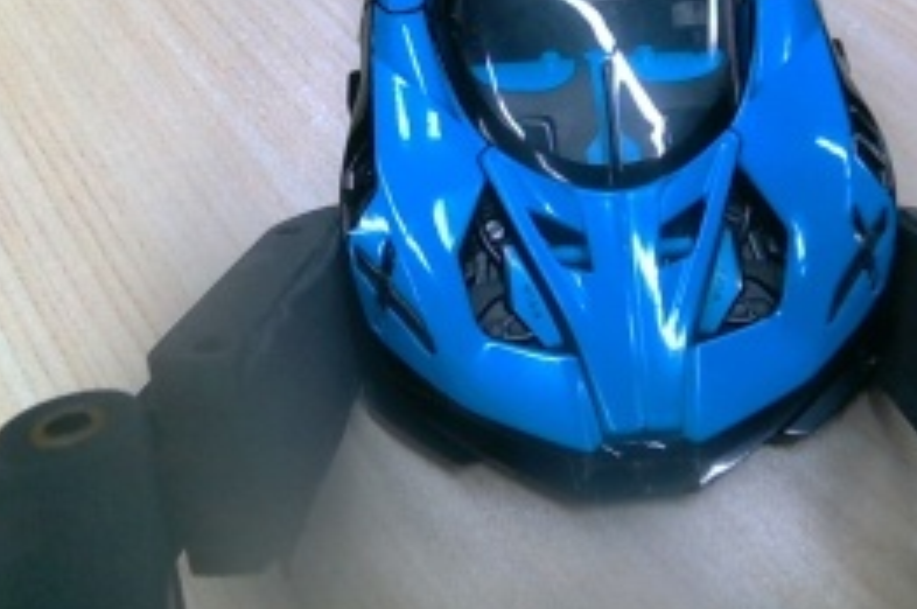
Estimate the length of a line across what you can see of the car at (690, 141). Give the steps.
True span ≈ 6.1 cm
Edge pixels: (348, 141), (883, 141)
Apparent span = 883 - 348 = 535 px
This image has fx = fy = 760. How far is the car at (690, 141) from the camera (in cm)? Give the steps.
Depth = focal length × true span / apparent span = 760 × 6.1 / 535 = 8.7 cm
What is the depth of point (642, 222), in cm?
9.1
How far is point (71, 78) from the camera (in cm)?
13.0
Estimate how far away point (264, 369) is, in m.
0.064
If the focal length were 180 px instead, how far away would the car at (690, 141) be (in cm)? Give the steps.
Depth = focal length × true span / apparent span = 180 × 6.1 / 535 = 2.1 cm
